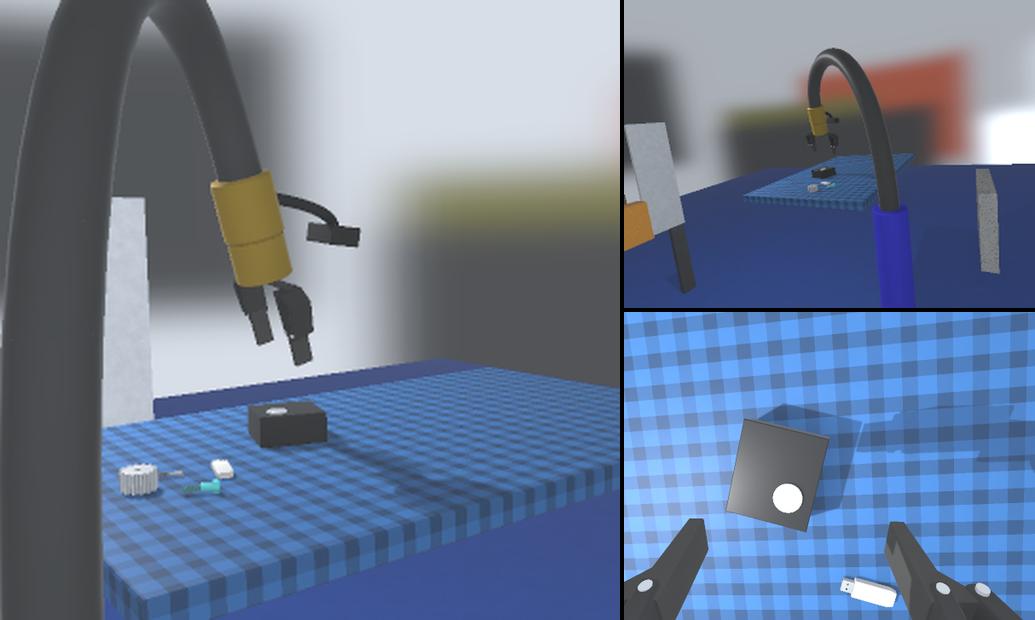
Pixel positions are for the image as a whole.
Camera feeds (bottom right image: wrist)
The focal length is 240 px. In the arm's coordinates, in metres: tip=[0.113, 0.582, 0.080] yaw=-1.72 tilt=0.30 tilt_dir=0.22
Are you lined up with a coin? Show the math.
Coin: at (788, 498)
Spot straight below the gripper: (808, 495)
Offset right in the image ≈ -0.017 m
Offset up in the image ≈ -0.004 m
Image right, in the arm's axes = (cos(yaw), sin(yaw)) = (cos(-1.72), sin(-1.72)) = (-0.149, -0.989)
Image up, in the arm's axes = (-sin(yaw), cos(yaw)) = (0.989, -0.149)
Move = offset right × image right + offset up × image up = -0.017 × (-0.149, -0.989) + (-0.004) × (0.989, -0.149) = (-0.001, 0.017) m
Goal = tip + move = (0.113, 0.582) + (-0.001, 0.017) = (0.112, 0.599) m
Distance to move = √((-0.001)² + 0.017²) = 0.017 m
Lined up (within 0.02 m)? 0.017 < 0.02, so yes
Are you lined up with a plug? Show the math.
Plug: at (869, 591)
Spot straight below the gripper: (808, 495)
Offset right in the image ≈ 0.061 m
Offset up in the image ≈ -0.105 m
Image right, in the arm's axes = (cos(yaw), sin(yaw)) = (cos(-1.72), sin(-1.72)) = (-0.149, -0.989)
Image up, in the arm's axes = (-sin(yaw), cos(yaw)) = (0.989, -0.149)
Move = offset right × image right + offset up × image up = 0.061 × (-0.149, -0.989) + (-0.105) × (0.989, -0.149) = (-0.113, -0.045) m
Goal = tip + move = (0.113, 0.582) + (-0.113, -0.045) = (0.000, 0.537) m
Distance to move = √((-0.113)² + (-0.045)²) = 0.122 m
Lined up (within 0.02 m)? 0.122 ≥ 0.02, so no
